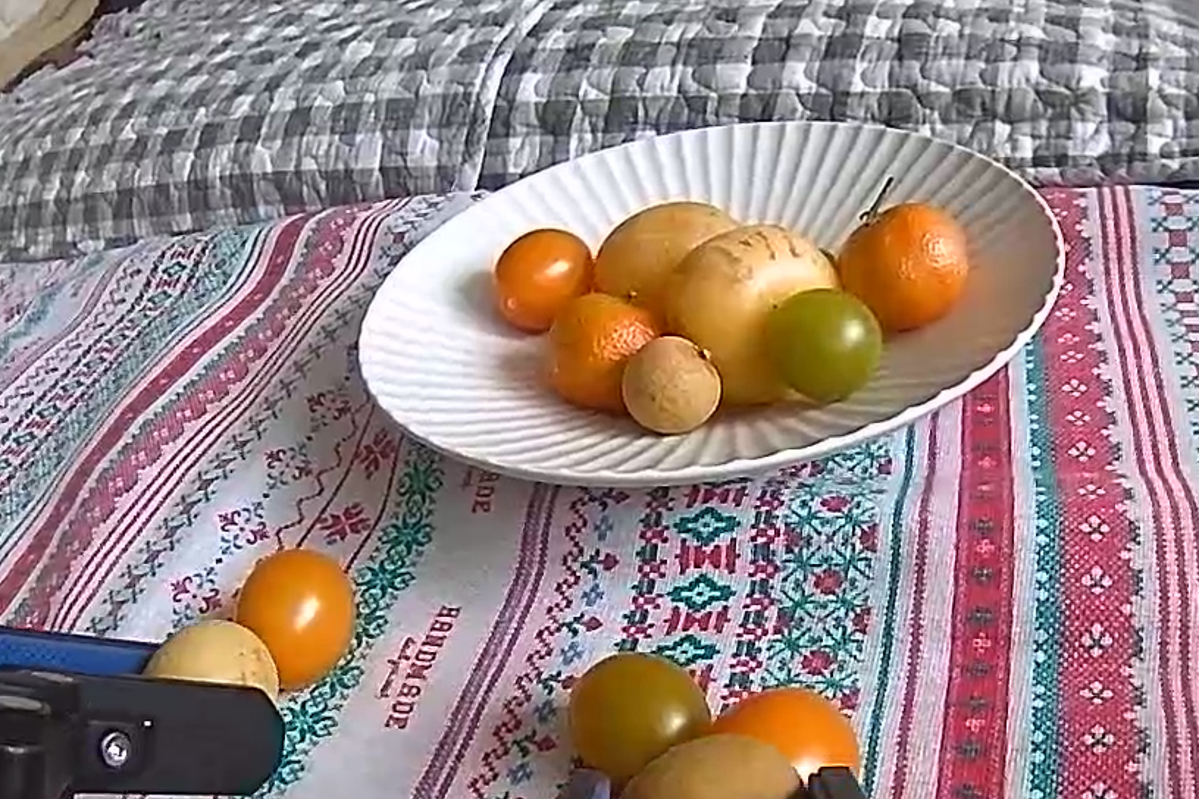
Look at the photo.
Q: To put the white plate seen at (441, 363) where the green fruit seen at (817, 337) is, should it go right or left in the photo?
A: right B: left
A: A
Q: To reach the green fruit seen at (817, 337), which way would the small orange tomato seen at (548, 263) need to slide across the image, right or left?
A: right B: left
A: A
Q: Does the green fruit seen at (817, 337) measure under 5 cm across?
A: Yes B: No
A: A
